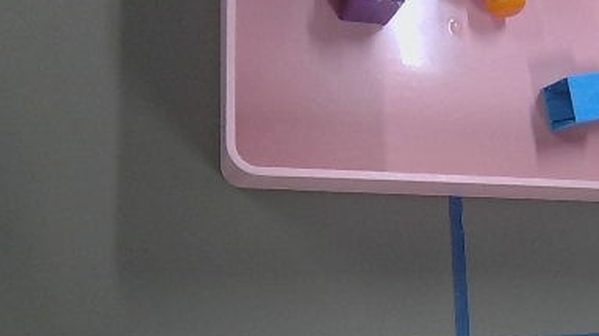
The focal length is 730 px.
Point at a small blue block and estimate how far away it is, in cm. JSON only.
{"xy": [585, 97], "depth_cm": 47.6}
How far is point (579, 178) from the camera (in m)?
0.51
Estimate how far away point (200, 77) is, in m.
0.42
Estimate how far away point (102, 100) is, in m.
0.40
